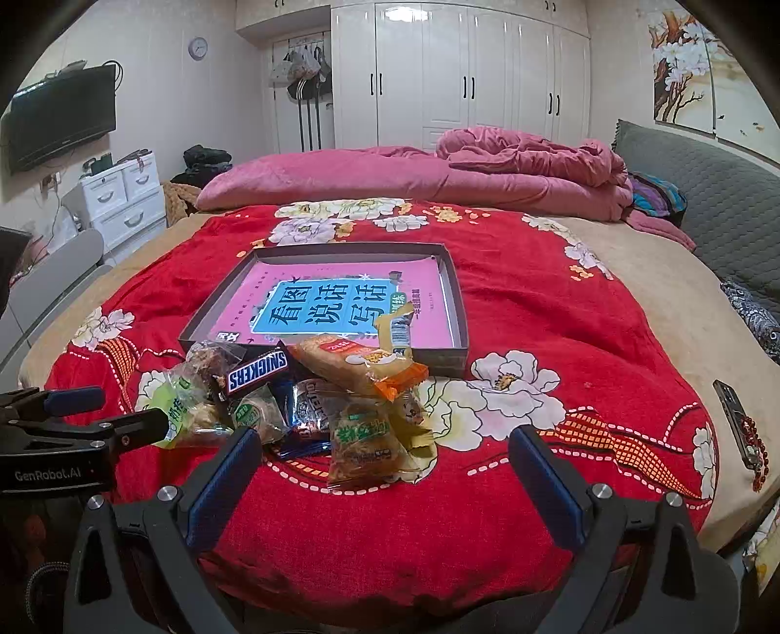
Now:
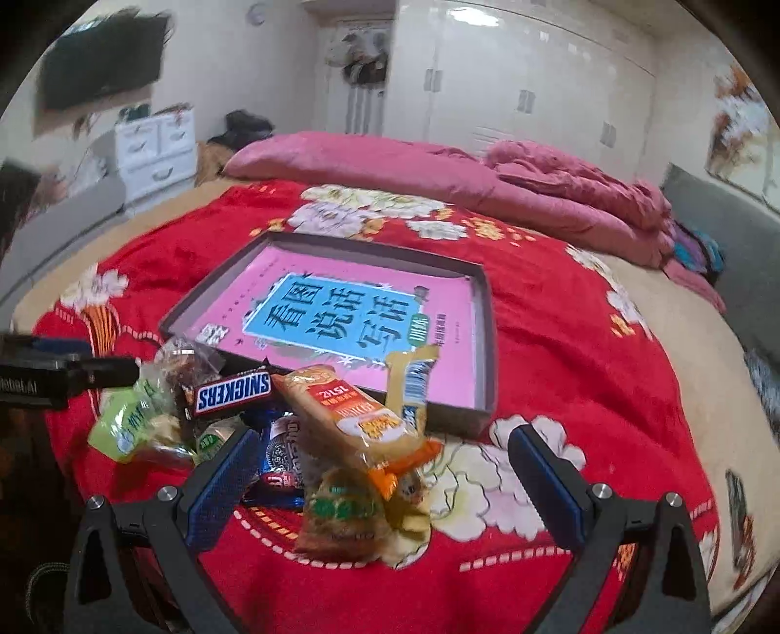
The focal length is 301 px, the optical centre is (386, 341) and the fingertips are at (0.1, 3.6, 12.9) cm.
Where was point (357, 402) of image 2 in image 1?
[357, 348]
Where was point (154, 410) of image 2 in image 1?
[190, 401]
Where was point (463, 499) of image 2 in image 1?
[459, 421]
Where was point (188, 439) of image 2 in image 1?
[223, 418]
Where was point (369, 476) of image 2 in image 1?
[375, 388]
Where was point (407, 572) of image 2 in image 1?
[425, 484]
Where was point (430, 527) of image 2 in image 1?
[435, 444]
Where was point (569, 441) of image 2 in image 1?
[542, 367]
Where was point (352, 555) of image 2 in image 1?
[376, 478]
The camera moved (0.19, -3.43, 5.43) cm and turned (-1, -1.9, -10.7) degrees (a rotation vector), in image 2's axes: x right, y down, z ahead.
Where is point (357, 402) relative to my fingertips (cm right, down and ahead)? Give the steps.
Match in image 1: (357, 348)
Lens distortion: small
Without the rotation = (357, 348) rotated by (1, 1.9, 10.7) degrees = (367, 338)
Shift in y = 338 - 402 = -64 px
Pixels from centre = 338 - 341 = -3 px
Depth = (focal length * move down - pixels from centre * move ahead) / shift = (301 * (-3.43) - (-3) * 5.43) / (-64) = (-1032.43 - (-16.29)) / (-64) = -1016.14 / (-64) = 15.9 cm
Right of the camera = (x - centre x) * depth / focal length = (357 - 386) * 15.9 / 301 = -1.5 cm
Down from the camera = (y - centre y) * depth / focal length = (402 - 341) * 15.9 / 301 = 3.2 cm
Offset = (right, down, depth) - fingertips = (-1.5, 3.2, 15.9) - (0.1, 3.6, 12.9) = (-1.6, -0.4, 3.0) cm
Would closing now pinch that exact spot? no
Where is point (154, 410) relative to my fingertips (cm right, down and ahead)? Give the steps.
Match in image 1: (190, 401)
Lens distortion: too large to triangulate
Depth ~ 16.5 cm
Right of the camera ~ -16.8 cm
Down from the camera ~ 5.0 cm
Offset = (right, down, depth) - fingertips = (-16.8, 5.0, 16.5) - (0.1, 3.6, 12.9) = (-16.9, 1.4, 3.6) cm
Would closing now pinch that exact spot? no
